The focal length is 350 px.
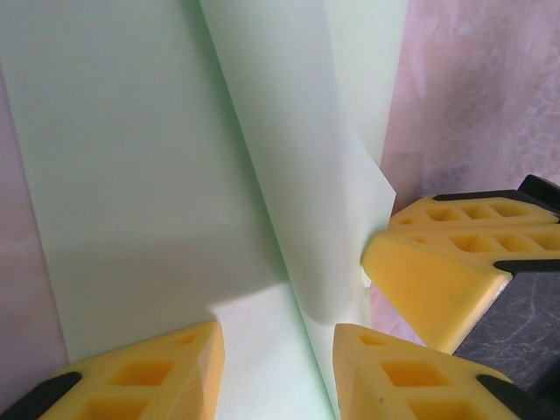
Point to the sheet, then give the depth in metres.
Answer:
[149, 158], 0.066 metres

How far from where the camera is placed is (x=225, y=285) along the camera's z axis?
8.9 cm

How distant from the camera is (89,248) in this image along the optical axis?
0.064 metres

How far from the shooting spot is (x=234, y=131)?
7.6 centimetres

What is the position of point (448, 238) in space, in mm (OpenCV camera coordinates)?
(49, 7, 96)

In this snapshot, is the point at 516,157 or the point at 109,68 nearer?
the point at 109,68

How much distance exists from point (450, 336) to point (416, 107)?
3.08 inches

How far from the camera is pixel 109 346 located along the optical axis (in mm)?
73

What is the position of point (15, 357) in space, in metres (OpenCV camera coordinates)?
(-0.046, 0.026, 0.061)

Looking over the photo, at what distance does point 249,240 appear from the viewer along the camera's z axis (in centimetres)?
9.0

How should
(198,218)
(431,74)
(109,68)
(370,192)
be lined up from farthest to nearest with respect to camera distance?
(431,74)
(370,192)
(198,218)
(109,68)

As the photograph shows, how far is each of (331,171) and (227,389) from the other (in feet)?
0.236

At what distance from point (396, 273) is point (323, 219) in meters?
0.027

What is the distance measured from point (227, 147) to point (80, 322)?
0.152ft

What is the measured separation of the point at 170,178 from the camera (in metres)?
0.070

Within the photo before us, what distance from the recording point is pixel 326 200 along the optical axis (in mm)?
88

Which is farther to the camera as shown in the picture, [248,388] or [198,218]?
[248,388]

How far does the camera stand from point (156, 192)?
69mm
